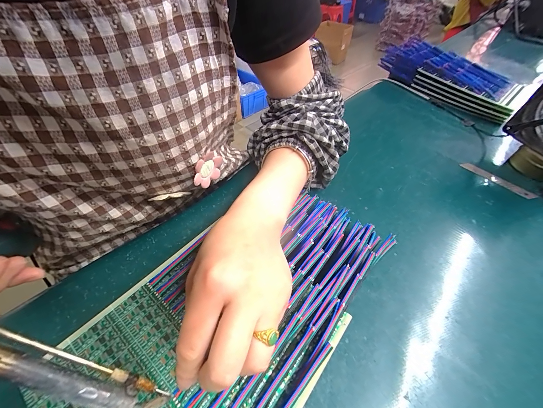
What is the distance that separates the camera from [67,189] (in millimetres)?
186

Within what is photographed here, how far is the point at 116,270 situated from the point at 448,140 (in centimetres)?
53.1

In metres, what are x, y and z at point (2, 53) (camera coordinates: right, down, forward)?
(-0.144, -0.081, 0.123)

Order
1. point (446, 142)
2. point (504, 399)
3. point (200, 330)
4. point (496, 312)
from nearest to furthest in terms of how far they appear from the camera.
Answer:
point (200, 330) → point (504, 399) → point (496, 312) → point (446, 142)

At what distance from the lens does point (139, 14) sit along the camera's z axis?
0.136 metres

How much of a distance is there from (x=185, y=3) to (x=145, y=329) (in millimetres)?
240

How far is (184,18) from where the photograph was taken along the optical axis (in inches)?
6.02

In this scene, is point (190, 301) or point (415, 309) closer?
point (190, 301)

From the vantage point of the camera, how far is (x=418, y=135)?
42.8cm

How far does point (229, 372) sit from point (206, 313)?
3.2 cm

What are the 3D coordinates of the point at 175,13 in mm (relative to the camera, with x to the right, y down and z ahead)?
(-62, -124, 150)

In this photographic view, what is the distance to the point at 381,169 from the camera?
13.91 inches

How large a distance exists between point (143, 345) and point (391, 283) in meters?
0.232

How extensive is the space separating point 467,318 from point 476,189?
20.7 centimetres

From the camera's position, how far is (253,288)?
14.0 cm

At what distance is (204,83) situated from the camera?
0.588 ft

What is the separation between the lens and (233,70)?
7.62 inches

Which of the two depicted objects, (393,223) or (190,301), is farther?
(393,223)

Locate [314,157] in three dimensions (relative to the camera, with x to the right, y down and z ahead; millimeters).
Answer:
(51, -55, 268)

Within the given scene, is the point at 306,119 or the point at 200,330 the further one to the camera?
the point at 306,119

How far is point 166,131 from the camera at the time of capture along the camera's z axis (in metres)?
0.174

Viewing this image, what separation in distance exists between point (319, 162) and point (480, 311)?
0.216 meters

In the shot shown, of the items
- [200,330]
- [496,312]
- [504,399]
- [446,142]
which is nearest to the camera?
[200,330]
